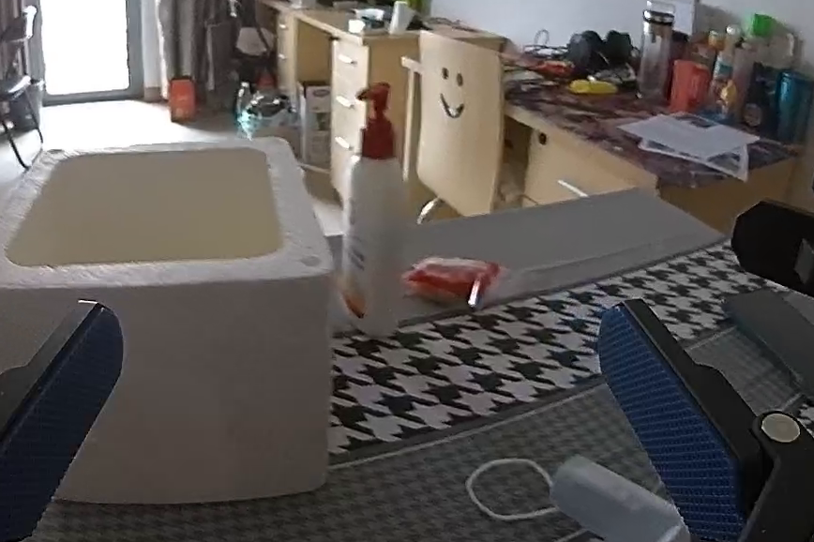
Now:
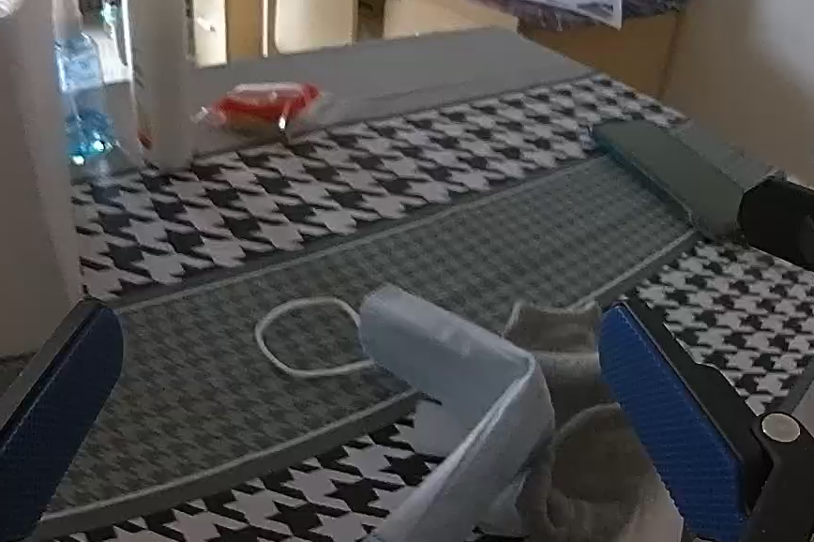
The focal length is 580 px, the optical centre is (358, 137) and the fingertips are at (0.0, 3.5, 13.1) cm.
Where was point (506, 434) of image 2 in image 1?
out of view
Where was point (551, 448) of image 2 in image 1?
out of view
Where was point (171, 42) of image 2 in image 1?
[392, 237]
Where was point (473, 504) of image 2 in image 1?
out of view
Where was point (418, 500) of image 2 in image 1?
out of view
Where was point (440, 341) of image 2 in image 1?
[617, 500]
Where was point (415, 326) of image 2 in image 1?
[597, 487]
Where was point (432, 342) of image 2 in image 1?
[610, 500]
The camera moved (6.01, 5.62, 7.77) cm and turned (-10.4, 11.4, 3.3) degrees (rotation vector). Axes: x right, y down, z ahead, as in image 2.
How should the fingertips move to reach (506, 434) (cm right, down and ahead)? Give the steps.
Same point in image 1: out of view, so can't triangulate
Estimated depth ~ 16.2 cm
Right of the camera ~ 4.7 cm
Down from the camera ~ 9.4 cm
Offset = (right, down, depth) - fingertips = (4.7, 9.4, 16.2) - (0.0, 3.5, 13.1) = (4.7, 5.9, 3.1) cm
If I closed now, would that point be between the fingertips? no
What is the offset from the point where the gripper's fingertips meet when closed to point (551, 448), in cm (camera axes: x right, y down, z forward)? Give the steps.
Same point in image 1: out of view, so can't triangulate
Estimated depth ~ 17.6 cm
Right of the camera ~ 6.9 cm
Down from the camera ~ 11.1 cm
Offset = (right, down, depth) - fingertips = (6.9, 11.1, 17.6) - (0.0, 3.5, 13.1) = (6.9, 7.6, 4.5) cm
If I closed now, would that point be between the fingertips? no
